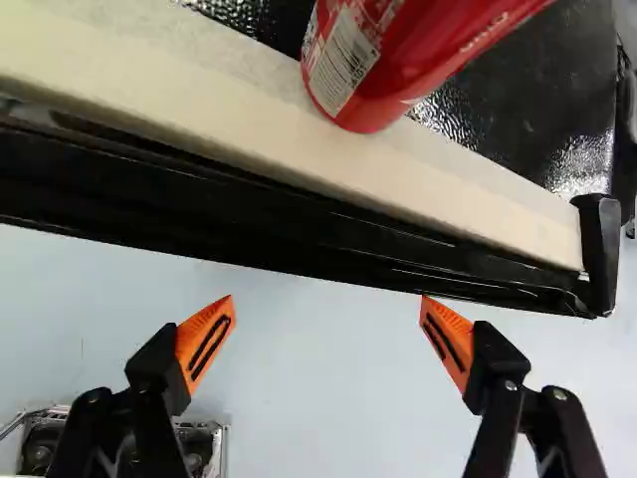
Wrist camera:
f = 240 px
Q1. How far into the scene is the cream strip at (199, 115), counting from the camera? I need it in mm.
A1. 95 millimeters

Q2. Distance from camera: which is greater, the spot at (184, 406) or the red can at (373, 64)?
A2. The spot at (184, 406)

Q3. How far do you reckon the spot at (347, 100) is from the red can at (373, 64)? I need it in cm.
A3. 2.0 centimeters

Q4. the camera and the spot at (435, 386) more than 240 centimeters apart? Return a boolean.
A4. False

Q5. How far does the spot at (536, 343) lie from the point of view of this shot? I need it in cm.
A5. 146.7 centimeters

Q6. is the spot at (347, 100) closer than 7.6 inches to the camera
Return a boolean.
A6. True

